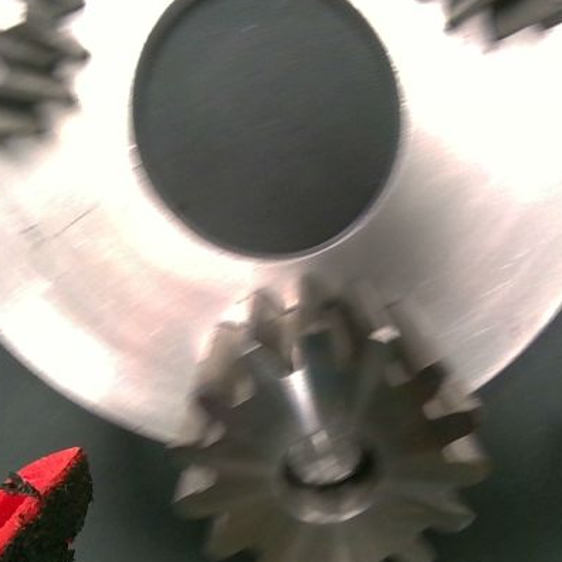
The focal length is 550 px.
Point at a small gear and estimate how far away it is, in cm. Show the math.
Position in the image: (325, 447)
Opposite edges: (210, 532), (431, 360)
Span in pixels = √((431 - 210)² + (532 - 360)²) = 280 px
True span ≈ 4.7 cm
Distance from the camera = focal length × true span / span in pixels = 550 × 4.7 / 280 = 9.2 cm
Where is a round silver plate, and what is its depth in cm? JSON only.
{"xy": [51, 230], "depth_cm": 9.9}
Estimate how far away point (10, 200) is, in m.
0.097
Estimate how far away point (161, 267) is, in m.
0.101
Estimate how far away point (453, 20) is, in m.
0.089
